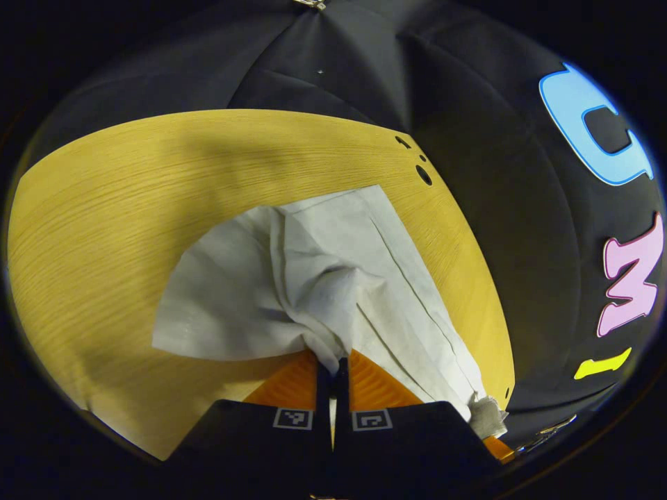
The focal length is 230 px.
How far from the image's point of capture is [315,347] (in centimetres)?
12.1

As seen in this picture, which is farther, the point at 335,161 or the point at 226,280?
the point at 335,161

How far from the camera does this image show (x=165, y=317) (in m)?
0.088

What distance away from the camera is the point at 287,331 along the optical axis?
0.399ft

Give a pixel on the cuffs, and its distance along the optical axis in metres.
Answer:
[337,305], 0.146 metres

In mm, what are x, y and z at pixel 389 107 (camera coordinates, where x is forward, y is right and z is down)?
(472, 149, -441)

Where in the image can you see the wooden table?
[101,207]

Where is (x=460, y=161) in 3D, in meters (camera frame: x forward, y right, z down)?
(0.459, 0.323, -0.259)

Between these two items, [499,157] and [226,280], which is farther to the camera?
[499,157]

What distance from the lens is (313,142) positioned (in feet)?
0.718

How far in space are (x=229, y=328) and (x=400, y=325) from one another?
0.490ft

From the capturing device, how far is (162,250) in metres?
0.098

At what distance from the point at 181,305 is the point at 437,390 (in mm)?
268

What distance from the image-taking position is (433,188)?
1.433 ft

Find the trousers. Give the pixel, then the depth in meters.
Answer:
[281,278], 0.135 meters

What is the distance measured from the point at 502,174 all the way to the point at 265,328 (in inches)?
22.13

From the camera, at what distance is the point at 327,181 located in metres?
0.208

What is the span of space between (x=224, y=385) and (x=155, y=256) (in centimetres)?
9.2

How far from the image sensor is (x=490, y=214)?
0.465m

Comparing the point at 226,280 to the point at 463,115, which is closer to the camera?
the point at 226,280
